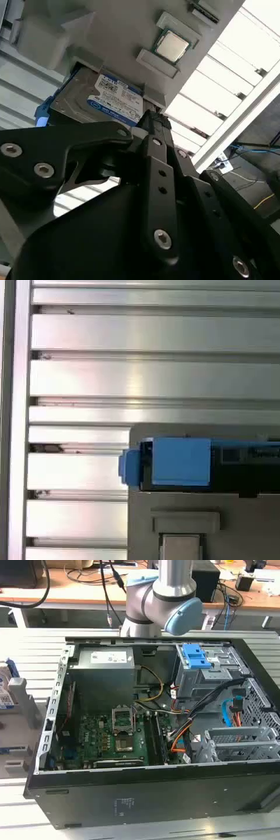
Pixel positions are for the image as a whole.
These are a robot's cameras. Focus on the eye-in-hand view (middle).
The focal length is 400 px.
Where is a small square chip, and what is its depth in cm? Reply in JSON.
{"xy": [180, 553], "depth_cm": 31.8}
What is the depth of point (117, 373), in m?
0.342
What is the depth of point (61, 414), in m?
0.341
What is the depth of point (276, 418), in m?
0.339
